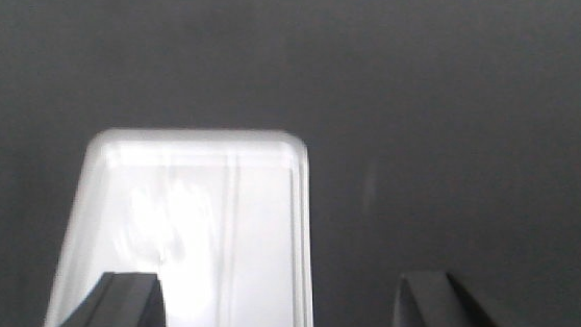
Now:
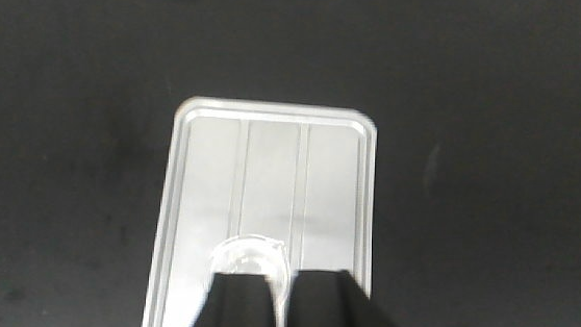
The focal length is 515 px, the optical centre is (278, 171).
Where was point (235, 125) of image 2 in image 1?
[156, 161]
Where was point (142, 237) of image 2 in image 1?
[41, 287]
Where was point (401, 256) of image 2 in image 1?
[344, 288]
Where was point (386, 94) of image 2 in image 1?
[317, 123]
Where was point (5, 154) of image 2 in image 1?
out of view
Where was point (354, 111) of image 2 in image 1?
[284, 141]
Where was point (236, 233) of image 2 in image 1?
hidden
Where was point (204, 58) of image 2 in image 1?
[124, 98]
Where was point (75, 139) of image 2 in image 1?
out of view
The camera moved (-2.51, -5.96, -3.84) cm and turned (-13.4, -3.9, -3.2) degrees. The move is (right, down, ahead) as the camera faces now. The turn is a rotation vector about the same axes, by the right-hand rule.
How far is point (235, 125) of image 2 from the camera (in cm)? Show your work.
In image 1: (156, 161)
Lens distortion: small
Without the rotation = (156, 161) rotated by (13.4, 3.9, 3.2) degrees = (193, 33)
Parallax in y = 33 − 125 = -92 px
Pixels from centre = 33 − 171 = -138 px
Depth = (focal length × move down − pixels from centre × move ahead) ÷ parallax = (515 × (-5.96) − (-138) × (-3.84)) ÷ (-92) = (-3069.4 − 529.92) ÷ (-92) = -3599.32 ÷ (-92) = 39.1 cm
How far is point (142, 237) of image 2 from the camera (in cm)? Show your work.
In image 1: (41, 287)
Lens distortion: small
Without the rotation = (41, 287) rotated by (13.4, 3.9, 3.2) degrees = (84, 151)
Parallax in y = 151 − 237 = -86 px
Pixels from centre = 151 − 171 = -20 px
Depth = (focal length × move down − pixels from centre × move ahead) ÷ parallax = (515 × (-5.96) − (-20) × (-3.84)) ÷ (-86) = (-3069.4 − 76.8) ÷ (-86) = -3146.2 ÷ (-86) = 36.6 cm
